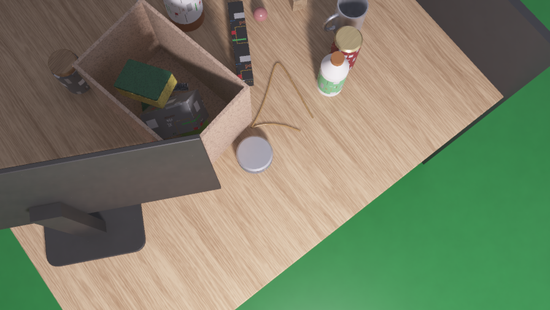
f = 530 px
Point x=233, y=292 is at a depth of 1.163 m.
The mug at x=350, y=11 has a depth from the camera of 1.321 m.
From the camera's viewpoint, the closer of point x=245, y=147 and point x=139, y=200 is point x=139, y=200.
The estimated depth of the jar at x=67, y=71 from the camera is 1.156 m.
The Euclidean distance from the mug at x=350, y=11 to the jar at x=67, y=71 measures 0.691 m.
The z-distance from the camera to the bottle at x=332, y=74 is 1.169 m.
